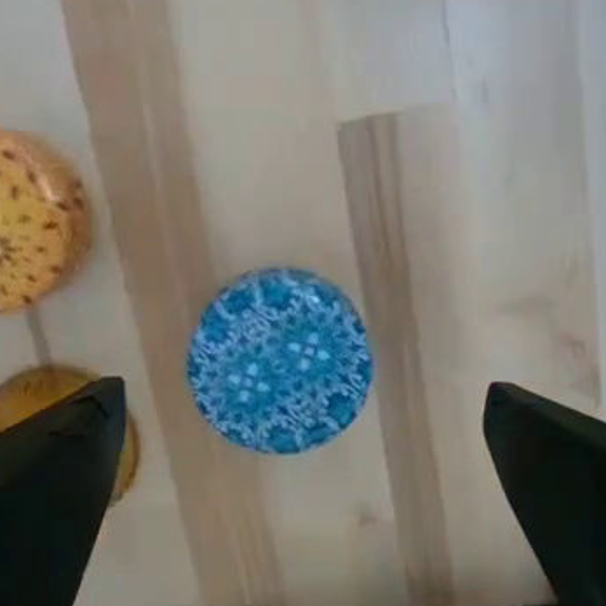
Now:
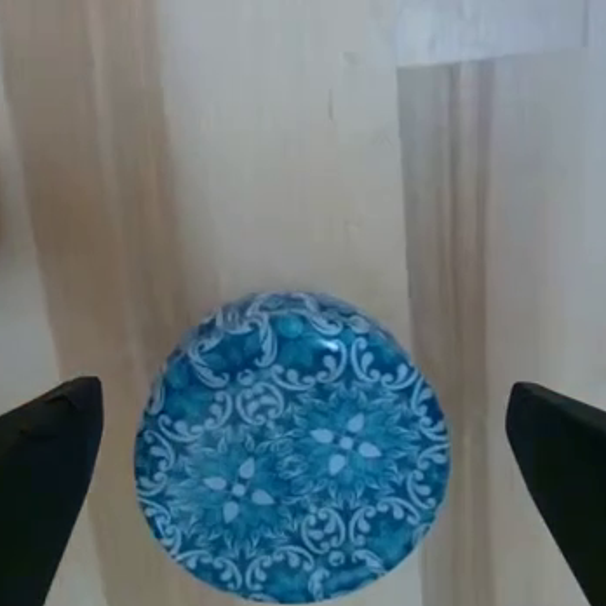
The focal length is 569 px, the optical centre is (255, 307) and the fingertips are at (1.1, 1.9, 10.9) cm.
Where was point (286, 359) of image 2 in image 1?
[268, 302]
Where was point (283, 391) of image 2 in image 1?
[269, 321]
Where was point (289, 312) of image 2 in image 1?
[270, 276]
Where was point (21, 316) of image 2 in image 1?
[110, 291]
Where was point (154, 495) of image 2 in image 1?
[199, 387]
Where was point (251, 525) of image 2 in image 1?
[257, 403]
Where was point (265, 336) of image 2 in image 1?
[256, 290]
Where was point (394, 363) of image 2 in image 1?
[331, 300]
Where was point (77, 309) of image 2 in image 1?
[145, 284]
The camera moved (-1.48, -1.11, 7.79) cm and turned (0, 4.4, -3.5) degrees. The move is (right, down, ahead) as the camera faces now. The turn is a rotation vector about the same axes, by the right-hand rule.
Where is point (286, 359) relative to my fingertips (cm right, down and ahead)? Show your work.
Same point in image 1: (268, 302)
Lens distortion: small
Corrected for the turn = (268, 302) rotated by (0, -4.4, 3.5) degrees = (225, 301)
Shift in x = 225 − 286 = -61 px
Pixels from centre = 225 − 255 = -30 px
Depth = (focal length × move right − pixels from centre × move ahead) ÷ shift = (569 × (-1.48) − (-30) × 7.79) ÷ (-61) = (-842.12 − (-233.7)) ÷ (-61) = -608.42 ÷ (-61) = 10.0 cm
Right of the camera = (x − centre x) × depth ÷ focal length = (286 − 255) × 10.0 ÷ 569 = 0.5 cm
Down from the camera = (y − centre y) × depth ÷ focal length = (359 − 307) × 10.0 ÷ 569 = 0.9 cm
Offset = (right, down, depth) − fingertips = (0.5, 0.9, 10.0) − (1.1, 1.9, 10.9) = (-0.6, -1.0, -0.9) cm
Between the fingers? maybe
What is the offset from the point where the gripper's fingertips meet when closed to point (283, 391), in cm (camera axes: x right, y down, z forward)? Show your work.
Same point in image 1: (269, 321)
Lens distortion: small
Corrected for the turn = (269, 321) rotated by (0, -4.4, 3.5) degrees = (224, 321)
Shift in y = 321 − 391 = -70 px
Pixels from centre = 321 − 307 = 14 px
Depth = (focal length × move down − pixels from centre × move ahead) ÷ shift = (569 × (-1.11) − 14 × 7.79) ÷ (-70) = (-631.59 − 109.06) ÷ (-70) = -740.65 ÷ (-70) = 10.6 cm
Right of the camera = (x − centre x) × depth ÷ focal length = (283 − 255) × 10.6 ÷ 569 = 0.5 cm
Down from the camera = (y − centre y) × depth ÷ focal length = (391 − 307) × 10.6 ÷ 569 = 1.6 cm
Offset = (right, down, depth) − fingertips = (0.5, 1.6, 10.6) − (1.1, 1.9, 10.9) = (-0.6, -0.3, -0.3) cm
Between the fingers? yes
